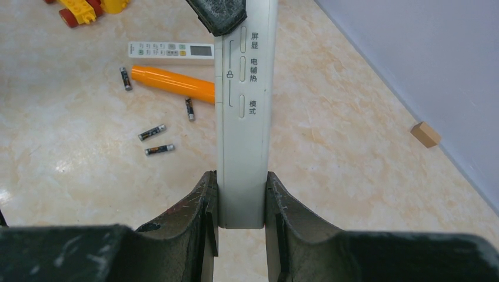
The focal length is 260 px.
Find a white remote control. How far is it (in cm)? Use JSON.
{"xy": [245, 48], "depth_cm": 10.3}
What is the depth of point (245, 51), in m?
0.10
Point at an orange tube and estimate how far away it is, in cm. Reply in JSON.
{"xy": [184, 85], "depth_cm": 41.5}
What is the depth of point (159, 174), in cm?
38.3
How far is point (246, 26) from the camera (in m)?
0.10
